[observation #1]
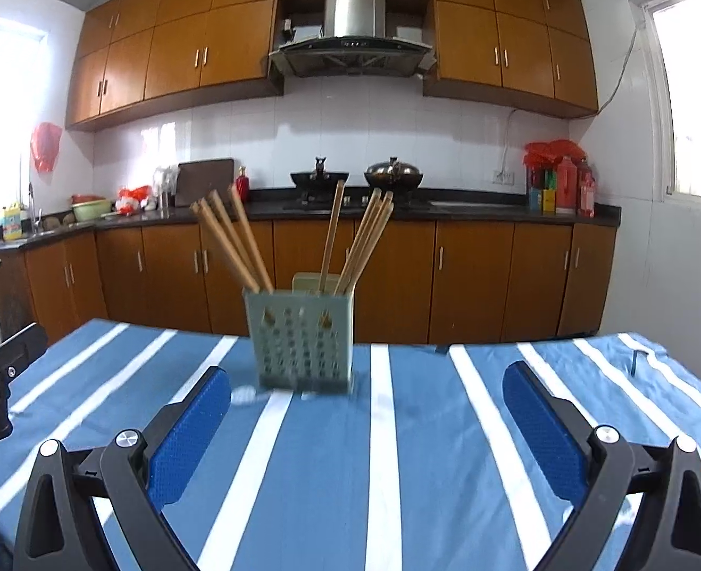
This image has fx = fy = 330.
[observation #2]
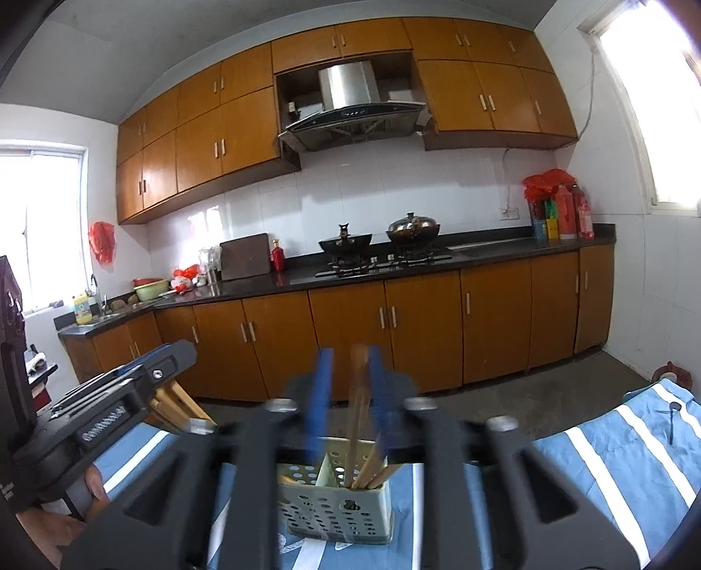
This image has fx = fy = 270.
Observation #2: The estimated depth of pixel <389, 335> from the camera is 4 feet.
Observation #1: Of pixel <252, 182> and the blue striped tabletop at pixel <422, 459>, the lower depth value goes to the blue striped tabletop at pixel <422, 459>.
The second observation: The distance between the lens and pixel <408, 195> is 6 feet.
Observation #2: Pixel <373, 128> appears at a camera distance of 5 feet.
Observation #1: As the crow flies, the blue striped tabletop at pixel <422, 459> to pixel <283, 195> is 6 feet.
